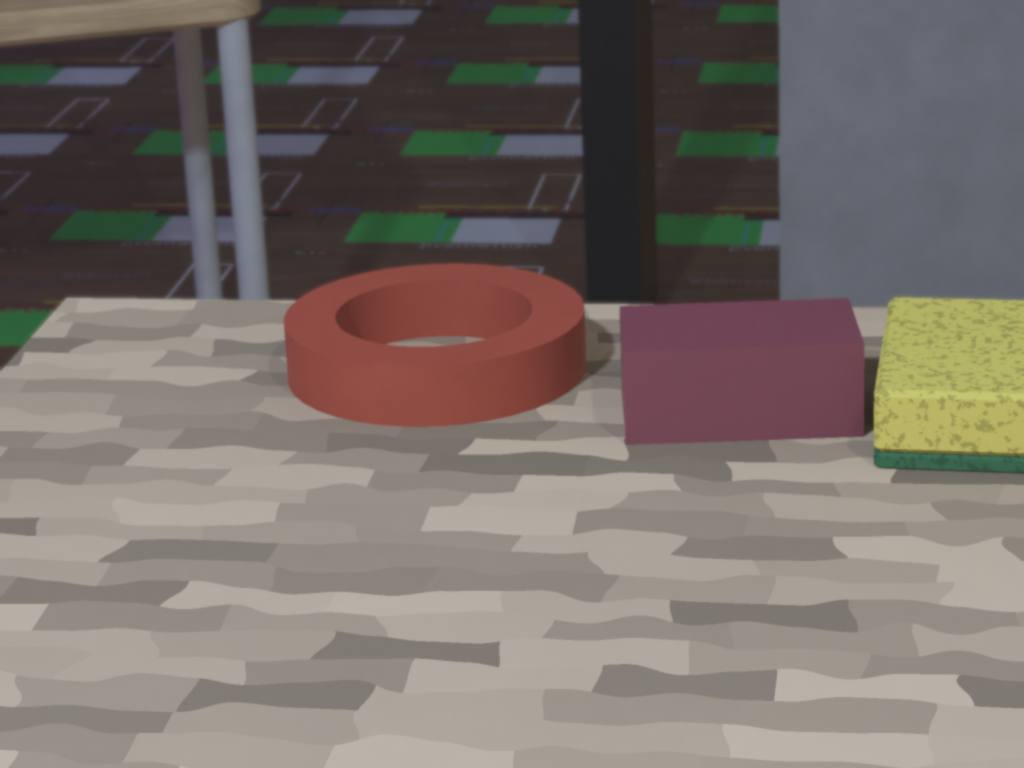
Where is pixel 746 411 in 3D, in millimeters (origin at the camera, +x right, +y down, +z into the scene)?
(83, 10, 939)

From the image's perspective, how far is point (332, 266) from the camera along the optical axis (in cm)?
307.1

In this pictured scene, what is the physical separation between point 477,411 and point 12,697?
24.5 cm

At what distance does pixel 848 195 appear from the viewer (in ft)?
7.26

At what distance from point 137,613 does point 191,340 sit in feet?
0.82

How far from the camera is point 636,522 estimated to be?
881mm

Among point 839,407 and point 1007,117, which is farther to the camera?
point 1007,117

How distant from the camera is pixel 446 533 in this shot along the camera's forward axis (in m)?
0.88

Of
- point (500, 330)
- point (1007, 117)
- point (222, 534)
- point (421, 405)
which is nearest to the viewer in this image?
point (222, 534)

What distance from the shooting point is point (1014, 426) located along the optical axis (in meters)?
0.90

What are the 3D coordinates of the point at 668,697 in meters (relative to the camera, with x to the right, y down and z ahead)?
(0.045, 0.091, 0.766)

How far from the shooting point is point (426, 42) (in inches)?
160.09

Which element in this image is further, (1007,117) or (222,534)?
(1007,117)

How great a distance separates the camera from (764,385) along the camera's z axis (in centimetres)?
93.6

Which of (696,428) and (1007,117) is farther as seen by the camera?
(1007,117)

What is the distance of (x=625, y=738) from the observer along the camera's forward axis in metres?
0.74

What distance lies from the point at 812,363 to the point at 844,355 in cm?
1.2

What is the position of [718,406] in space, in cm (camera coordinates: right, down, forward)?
(7.3, 0.8, 93.9)

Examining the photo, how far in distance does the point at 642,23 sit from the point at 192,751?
2041 millimetres

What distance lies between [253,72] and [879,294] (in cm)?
187.3

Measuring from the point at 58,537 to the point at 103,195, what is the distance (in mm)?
2530

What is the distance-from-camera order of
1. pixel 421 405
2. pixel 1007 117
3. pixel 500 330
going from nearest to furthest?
pixel 421 405 → pixel 500 330 → pixel 1007 117

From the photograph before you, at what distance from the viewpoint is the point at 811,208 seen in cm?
222.2
